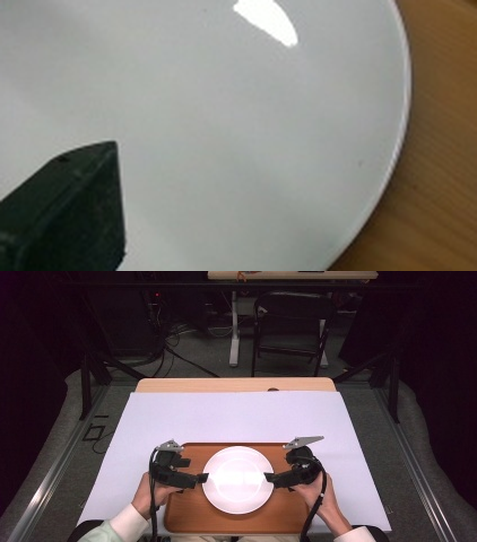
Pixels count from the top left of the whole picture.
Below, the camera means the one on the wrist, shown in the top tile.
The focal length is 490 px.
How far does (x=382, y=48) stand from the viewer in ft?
0.590

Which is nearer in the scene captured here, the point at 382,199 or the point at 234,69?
the point at 382,199

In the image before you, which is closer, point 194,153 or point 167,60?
point 194,153

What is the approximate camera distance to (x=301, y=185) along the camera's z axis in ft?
0.579

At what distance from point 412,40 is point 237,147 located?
0.084m

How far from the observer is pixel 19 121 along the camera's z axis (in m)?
0.221

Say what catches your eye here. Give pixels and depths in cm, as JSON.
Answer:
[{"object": "plate", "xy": [162, 115], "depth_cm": 20.7}]

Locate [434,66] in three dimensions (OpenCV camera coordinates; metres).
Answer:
(0.078, -0.027, 0.190)

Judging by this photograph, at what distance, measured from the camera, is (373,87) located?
0.177 metres

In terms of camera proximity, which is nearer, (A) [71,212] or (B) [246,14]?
(A) [71,212]

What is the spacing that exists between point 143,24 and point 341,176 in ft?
0.382

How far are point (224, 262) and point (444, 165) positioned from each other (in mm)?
87

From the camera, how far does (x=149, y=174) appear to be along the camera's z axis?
7.79 inches

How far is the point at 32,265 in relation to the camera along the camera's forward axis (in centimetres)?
6.7

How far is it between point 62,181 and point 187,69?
137mm

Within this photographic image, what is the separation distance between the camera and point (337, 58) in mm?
190

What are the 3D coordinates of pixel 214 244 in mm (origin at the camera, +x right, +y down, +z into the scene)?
(-8, 39, 178)

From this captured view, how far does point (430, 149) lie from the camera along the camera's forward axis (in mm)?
178
